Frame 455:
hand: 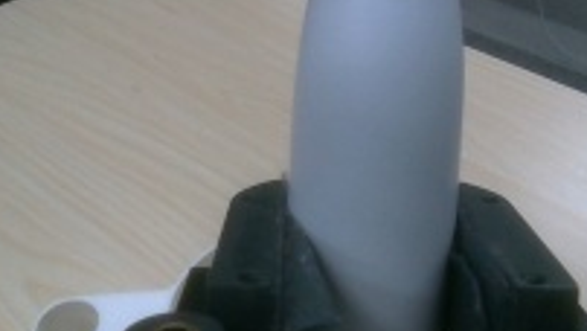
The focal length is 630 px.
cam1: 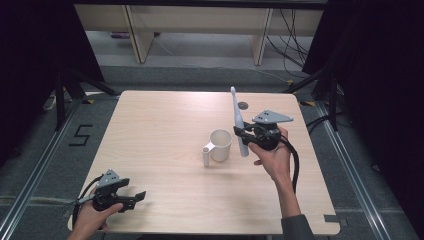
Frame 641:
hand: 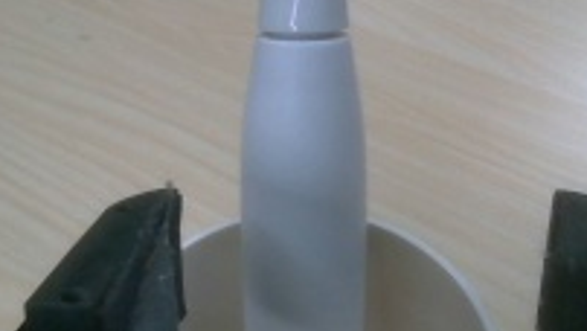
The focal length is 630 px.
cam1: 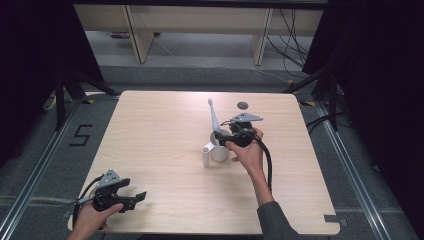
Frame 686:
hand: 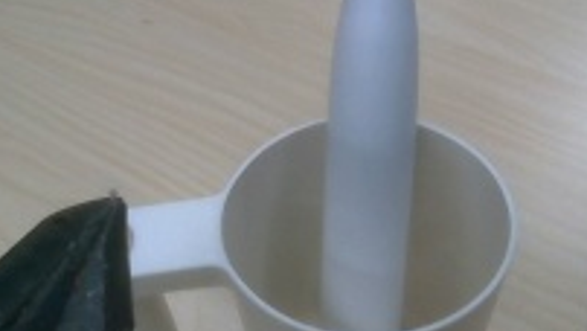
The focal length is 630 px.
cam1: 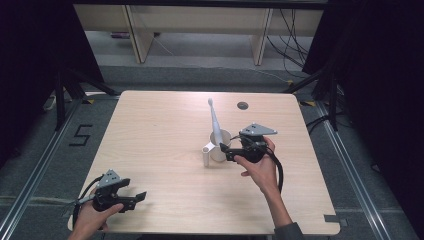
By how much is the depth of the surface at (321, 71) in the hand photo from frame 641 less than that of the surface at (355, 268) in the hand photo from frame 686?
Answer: 7.0 centimeters
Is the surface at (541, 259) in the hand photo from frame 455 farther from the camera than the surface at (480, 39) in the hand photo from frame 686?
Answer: no
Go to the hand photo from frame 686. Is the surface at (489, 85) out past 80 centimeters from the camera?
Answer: no
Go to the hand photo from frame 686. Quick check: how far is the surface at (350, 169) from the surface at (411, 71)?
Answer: 3.0 centimeters
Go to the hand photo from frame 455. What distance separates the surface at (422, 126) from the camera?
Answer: 8.3 centimeters
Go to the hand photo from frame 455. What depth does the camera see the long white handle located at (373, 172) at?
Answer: 8.4 centimeters
